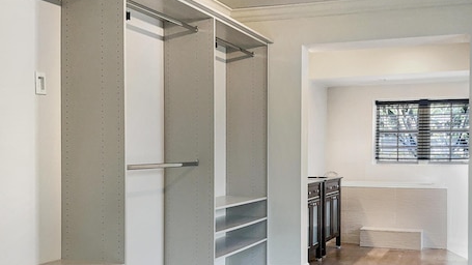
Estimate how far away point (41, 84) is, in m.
2.88
